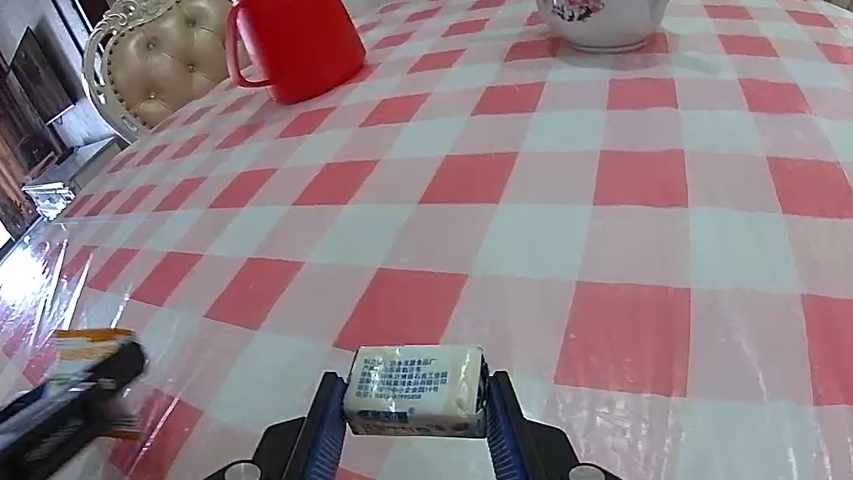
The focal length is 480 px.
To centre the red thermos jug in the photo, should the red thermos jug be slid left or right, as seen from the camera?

right

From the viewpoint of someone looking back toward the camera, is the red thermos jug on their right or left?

right

